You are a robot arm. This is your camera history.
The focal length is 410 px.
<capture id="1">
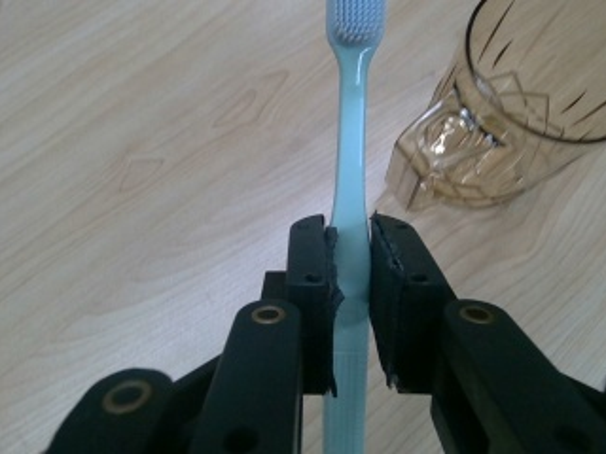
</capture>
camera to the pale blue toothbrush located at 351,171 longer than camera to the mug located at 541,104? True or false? false
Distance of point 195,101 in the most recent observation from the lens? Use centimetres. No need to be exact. 27 cm
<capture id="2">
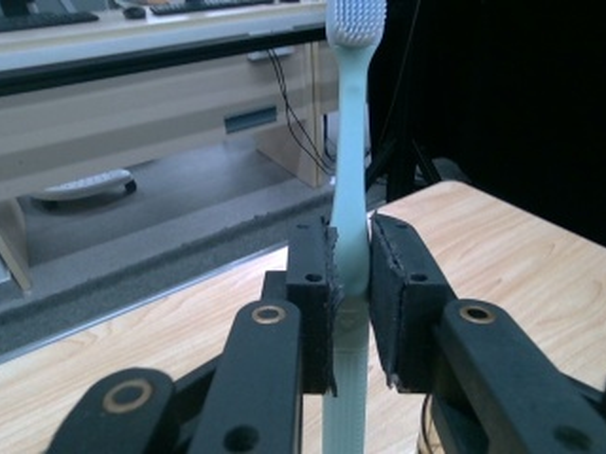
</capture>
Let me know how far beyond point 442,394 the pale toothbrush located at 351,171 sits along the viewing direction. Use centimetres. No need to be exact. 3 cm
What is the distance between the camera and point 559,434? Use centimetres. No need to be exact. 5 cm
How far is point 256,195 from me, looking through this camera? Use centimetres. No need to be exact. 187 cm
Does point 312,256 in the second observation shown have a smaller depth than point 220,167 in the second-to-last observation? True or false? true
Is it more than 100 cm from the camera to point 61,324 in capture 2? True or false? true
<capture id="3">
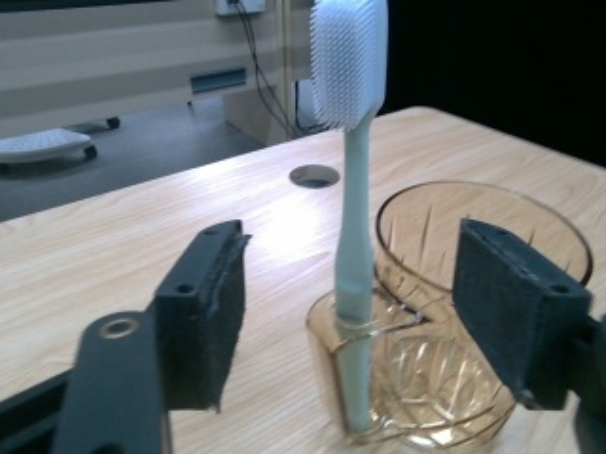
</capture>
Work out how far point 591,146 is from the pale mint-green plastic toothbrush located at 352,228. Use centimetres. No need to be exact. 122 cm
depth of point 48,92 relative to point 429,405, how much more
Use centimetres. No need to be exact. 107 cm
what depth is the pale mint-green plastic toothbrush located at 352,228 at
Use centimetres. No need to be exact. 12 cm
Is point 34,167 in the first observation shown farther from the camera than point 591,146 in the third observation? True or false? false
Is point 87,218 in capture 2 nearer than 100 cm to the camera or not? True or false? false
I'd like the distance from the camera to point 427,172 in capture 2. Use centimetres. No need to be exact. 152 cm
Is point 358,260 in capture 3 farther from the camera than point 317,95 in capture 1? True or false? false
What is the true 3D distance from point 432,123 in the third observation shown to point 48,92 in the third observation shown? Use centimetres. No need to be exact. 122 cm
